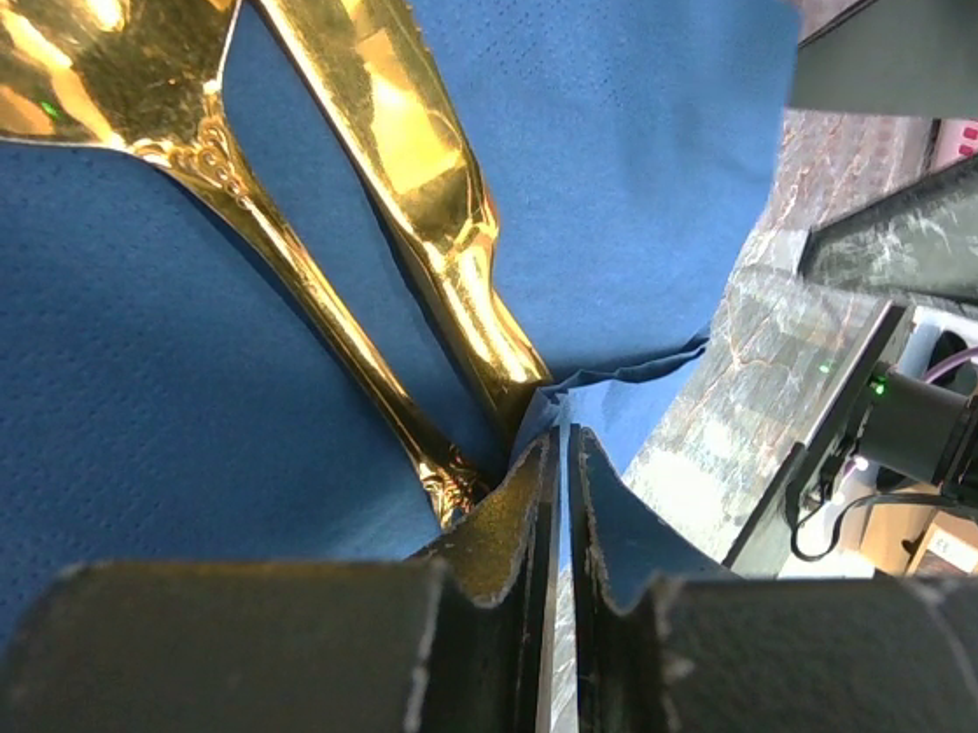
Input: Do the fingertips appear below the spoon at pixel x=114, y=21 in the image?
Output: Yes.
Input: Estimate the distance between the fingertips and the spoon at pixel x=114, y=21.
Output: 0.106 m from the fingertips.
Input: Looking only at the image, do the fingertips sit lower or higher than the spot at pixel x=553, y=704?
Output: The fingertips are higher in the image.
